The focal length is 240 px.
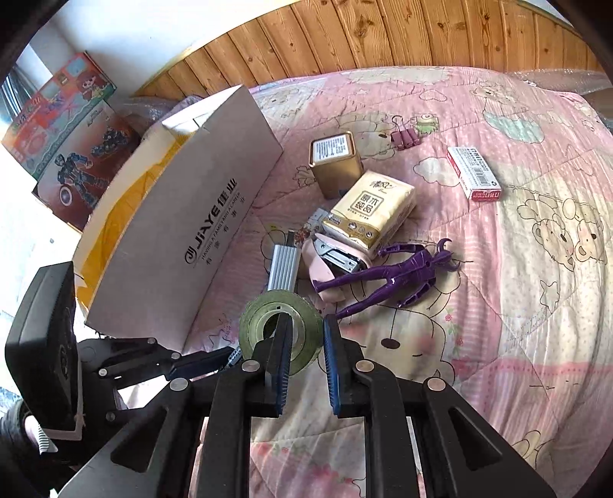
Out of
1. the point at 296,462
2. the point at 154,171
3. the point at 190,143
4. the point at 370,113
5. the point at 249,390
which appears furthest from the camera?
the point at 154,171

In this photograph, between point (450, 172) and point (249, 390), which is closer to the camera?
point (249, 390)

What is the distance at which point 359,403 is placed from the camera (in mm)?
66

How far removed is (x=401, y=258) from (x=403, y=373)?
93 mm

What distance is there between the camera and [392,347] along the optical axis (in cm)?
15.7

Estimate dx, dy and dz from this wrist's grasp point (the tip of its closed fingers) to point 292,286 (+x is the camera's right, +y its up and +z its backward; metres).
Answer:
(-0.012, 0.015, -0.057)

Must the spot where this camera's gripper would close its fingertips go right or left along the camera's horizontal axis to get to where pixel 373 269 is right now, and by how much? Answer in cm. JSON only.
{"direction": "right", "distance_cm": 4.9}

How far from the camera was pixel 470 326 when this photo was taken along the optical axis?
0.140 meters

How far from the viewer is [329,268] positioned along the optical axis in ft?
0.607

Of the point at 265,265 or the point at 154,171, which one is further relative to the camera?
the point at 154,171

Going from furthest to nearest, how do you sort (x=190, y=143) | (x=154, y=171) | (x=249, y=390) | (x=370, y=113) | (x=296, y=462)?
(x=154, y=171), (x=370, y=113), (x=190, y=143), (x=296, y=462), (x=249, y=390)

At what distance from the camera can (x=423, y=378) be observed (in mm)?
138

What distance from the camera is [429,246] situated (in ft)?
0.593

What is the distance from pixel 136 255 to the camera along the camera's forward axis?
16.2cm

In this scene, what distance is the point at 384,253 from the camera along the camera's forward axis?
0.575 feet

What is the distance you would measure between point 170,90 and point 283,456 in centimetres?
94.4

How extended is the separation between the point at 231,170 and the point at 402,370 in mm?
254

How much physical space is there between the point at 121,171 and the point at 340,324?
0.404m

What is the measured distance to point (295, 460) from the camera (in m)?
0.136

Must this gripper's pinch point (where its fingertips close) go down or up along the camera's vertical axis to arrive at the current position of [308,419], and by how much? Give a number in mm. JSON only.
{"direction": "down", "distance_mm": 86}

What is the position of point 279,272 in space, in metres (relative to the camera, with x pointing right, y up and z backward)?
(-0.021, -0.010, -0.186)

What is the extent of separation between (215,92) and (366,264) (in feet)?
2.348

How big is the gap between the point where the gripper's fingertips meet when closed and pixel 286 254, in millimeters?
73

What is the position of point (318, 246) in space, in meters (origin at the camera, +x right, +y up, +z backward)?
(0.010, 0.011, -0.202)

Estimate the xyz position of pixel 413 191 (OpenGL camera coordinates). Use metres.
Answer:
(0.094, 0.060, -0.186)

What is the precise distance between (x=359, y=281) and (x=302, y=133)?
0.864ft
